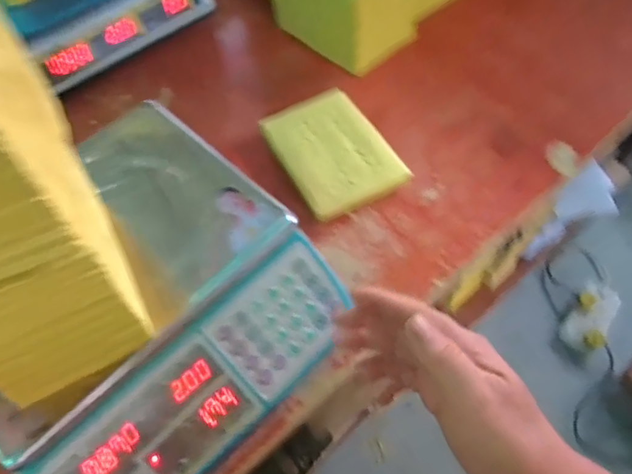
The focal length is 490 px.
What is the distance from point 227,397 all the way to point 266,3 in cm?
59.6

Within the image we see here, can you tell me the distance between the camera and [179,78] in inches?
27.69

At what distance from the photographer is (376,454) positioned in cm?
118.9

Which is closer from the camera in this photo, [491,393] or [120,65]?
[491,393]

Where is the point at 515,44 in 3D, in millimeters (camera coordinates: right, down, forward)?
(262, -254, 659)

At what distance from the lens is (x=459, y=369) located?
29.3cm

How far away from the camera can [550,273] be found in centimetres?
145.8

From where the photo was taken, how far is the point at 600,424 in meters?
1.279

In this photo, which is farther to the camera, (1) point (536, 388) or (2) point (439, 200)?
(1) point (536, 388)

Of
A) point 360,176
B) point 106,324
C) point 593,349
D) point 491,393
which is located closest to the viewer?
point 491,393

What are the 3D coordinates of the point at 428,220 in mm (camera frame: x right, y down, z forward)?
(126, -18, 558)

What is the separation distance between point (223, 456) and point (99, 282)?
0.632 ft

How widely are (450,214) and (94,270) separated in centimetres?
38.6

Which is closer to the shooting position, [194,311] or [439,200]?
[194,311]

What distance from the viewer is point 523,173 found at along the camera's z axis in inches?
22.84

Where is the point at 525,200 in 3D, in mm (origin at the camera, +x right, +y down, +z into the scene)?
(234, -41, 563)

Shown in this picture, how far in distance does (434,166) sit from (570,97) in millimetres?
202

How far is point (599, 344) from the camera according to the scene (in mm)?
1338

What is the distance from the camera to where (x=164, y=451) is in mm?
395

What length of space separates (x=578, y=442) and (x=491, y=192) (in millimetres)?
1053

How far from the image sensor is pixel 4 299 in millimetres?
299

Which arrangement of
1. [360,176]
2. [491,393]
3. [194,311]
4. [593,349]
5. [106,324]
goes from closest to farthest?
[491,393] → [106,324] → [194,311] → [360,176] → [593,349]

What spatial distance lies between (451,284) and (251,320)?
8.69 inches
